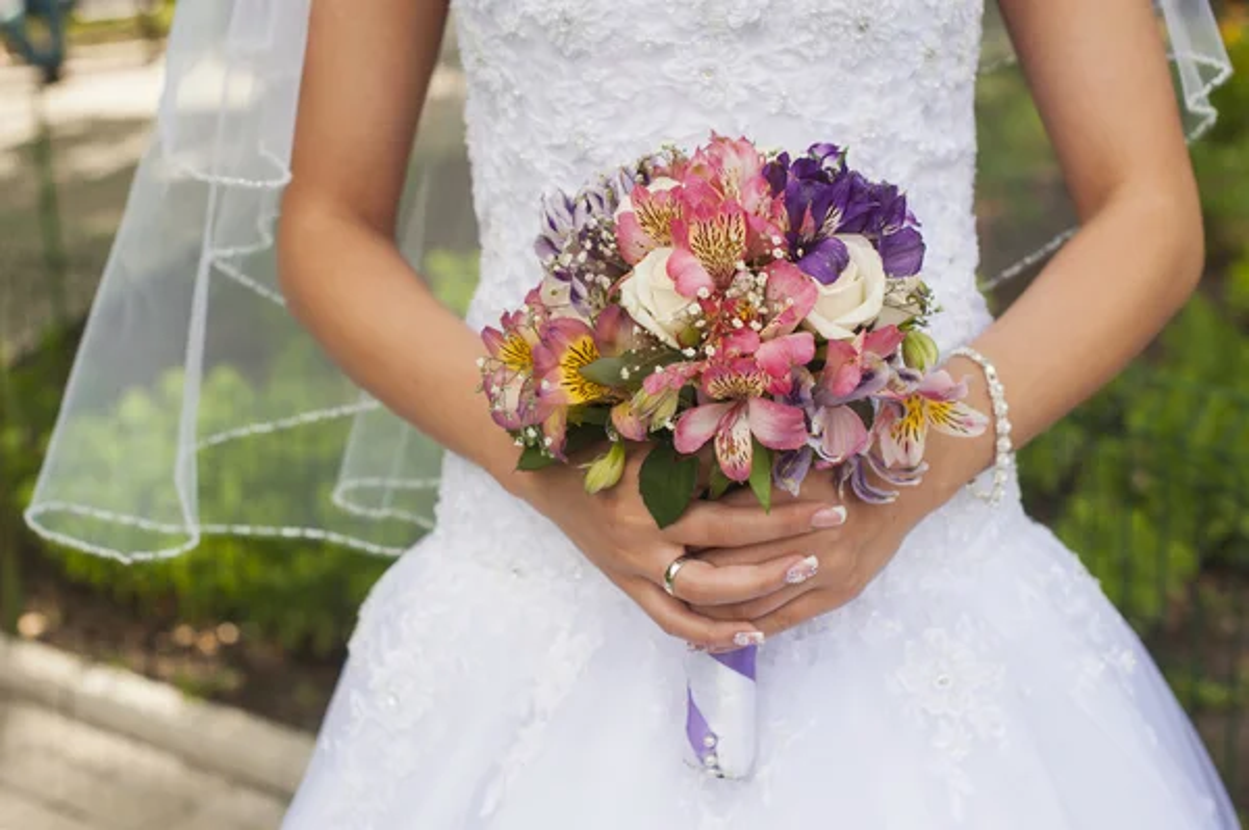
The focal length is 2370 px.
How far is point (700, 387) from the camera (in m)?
1.04
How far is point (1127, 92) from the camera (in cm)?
125.4
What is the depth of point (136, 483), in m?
1.56
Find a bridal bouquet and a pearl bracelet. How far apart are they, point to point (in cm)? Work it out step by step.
Bridal bouquet: at (725, 342), depth ≈ 102.9 cm
Pearl bracelet: at (998, 427), depth ≈ 120.0 cm
Gap in the image plane ≈ 15.0 cm
Depth gap = 120.0 - 102.9 = 17.1 cm
Total distance = sqrt(gap in the image plane^2 + depth gap^2) = sqrt(15.0^2 + 17.1^2) = 22.7 cm
